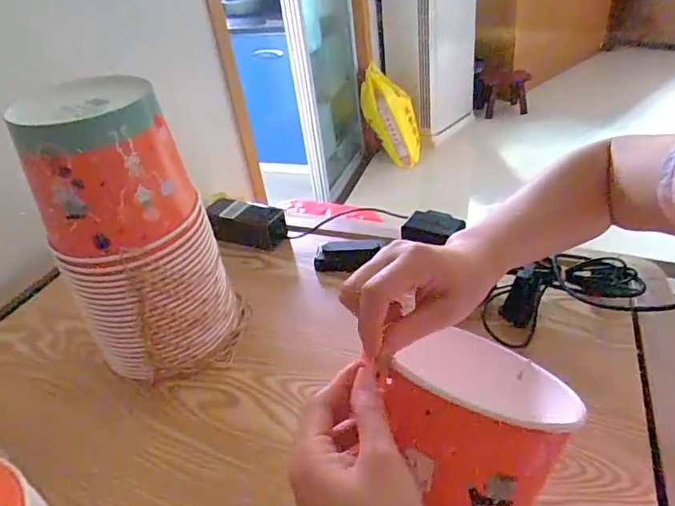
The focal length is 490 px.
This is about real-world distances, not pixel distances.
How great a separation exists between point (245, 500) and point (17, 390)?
322 millimetres

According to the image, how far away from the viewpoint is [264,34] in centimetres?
220.4

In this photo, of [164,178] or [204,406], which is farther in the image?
[204,406]

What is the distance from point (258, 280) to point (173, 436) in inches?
9.85

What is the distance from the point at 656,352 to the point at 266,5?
7.622 feet

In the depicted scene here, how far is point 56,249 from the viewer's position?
1.598 ft

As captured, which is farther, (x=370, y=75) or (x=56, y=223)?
(x=370, y=75)

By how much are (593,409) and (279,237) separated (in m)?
0.475

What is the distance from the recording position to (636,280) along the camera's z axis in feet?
1.954

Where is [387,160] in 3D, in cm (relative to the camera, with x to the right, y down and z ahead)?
(28.9, -53.2, 275.6)

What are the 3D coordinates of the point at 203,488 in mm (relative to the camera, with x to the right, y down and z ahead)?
(-123, 217, 473)

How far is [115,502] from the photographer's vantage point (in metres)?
0.471

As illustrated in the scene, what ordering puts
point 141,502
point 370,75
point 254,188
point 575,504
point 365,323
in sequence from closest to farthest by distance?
point 365,323, point 575,504, point 141,502, point 254,188, point 370,75

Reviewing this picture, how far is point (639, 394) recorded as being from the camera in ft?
1.640

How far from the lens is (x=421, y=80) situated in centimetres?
265.4

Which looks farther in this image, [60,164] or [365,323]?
[60,164]

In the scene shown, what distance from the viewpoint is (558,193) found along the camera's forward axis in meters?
0.432

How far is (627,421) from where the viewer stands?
48.1cm

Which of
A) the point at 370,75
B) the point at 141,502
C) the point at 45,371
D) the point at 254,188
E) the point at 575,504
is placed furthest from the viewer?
the point at 370,75

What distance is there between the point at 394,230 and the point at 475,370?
327mm

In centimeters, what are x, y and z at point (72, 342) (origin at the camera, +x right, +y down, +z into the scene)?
(-33.9, 11.2, 64.4)

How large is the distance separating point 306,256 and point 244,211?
128 millimetres

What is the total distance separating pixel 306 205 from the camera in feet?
3.962
